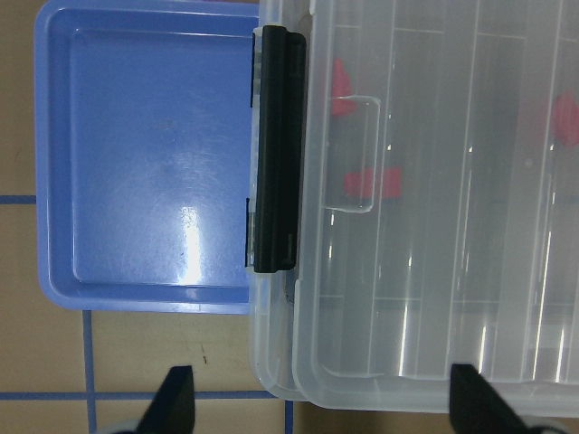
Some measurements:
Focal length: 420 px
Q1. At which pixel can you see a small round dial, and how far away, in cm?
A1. no small round dial visible

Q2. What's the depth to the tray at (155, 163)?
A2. roughly 46.7cm

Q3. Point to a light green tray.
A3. no light green tray visible

